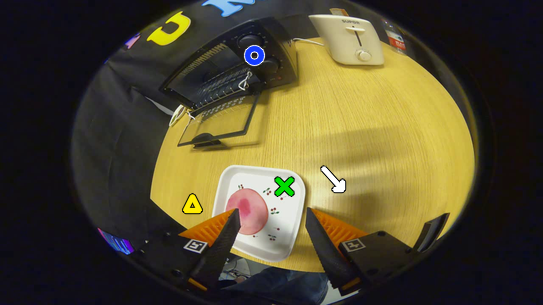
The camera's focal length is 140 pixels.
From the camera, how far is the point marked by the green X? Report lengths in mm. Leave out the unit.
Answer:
194
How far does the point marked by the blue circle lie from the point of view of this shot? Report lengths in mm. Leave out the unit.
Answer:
171
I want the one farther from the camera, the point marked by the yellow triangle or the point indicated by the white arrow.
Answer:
point marked by the yellow triangle
